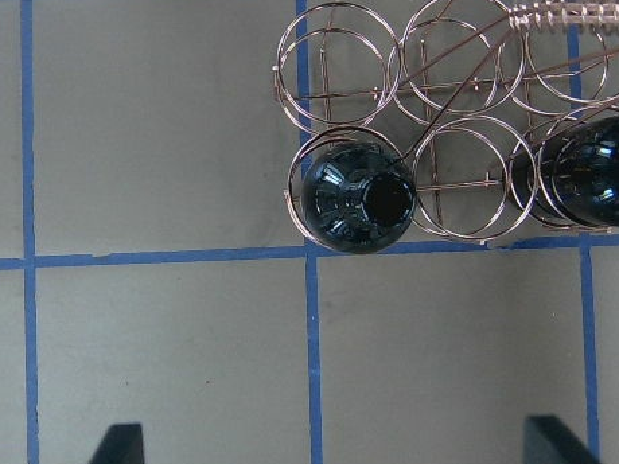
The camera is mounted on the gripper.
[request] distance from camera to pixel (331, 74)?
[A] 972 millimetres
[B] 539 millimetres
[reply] [B]
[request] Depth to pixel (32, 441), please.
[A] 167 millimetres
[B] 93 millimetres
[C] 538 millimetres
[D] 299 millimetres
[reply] [C]
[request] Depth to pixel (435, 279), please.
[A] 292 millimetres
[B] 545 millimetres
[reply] [B]
